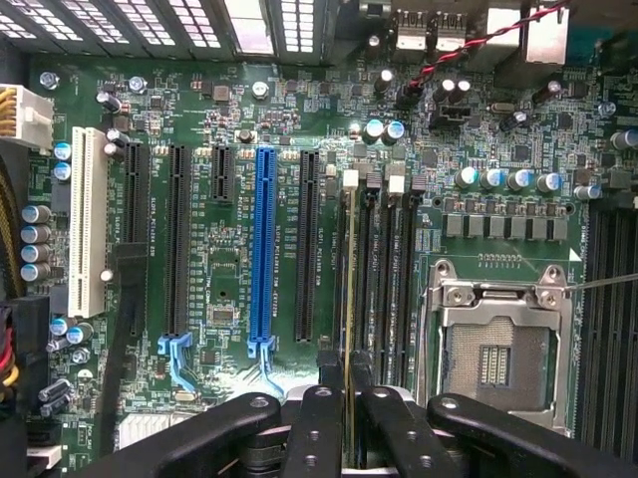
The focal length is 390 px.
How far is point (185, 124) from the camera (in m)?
0.19
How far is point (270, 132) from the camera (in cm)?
18.9
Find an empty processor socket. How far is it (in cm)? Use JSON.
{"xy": [495, 359], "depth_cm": 19.4}
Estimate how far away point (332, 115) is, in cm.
19.0
